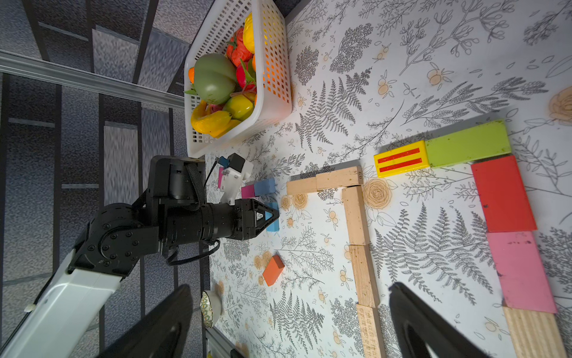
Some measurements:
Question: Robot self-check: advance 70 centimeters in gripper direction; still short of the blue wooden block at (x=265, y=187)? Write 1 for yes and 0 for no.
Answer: 0

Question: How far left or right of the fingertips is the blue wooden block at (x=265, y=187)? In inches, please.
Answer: Probably 2.2 inches to the left.

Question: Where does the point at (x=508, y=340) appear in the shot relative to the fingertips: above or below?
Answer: The point at (x=508, y=340) appears below the fingertips in the shot.

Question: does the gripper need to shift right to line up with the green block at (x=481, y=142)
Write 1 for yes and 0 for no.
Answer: 1

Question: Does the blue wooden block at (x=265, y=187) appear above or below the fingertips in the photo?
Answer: In the photo, the blue wooden block at (x=265, y=187) is above the fingertips.

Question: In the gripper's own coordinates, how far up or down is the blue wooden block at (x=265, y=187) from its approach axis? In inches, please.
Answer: Shift 4.8 inches down.

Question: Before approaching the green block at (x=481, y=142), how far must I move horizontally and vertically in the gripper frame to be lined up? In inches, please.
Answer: It's 7.1 inches to the right and 1.3 inches up in the gripper's frame.

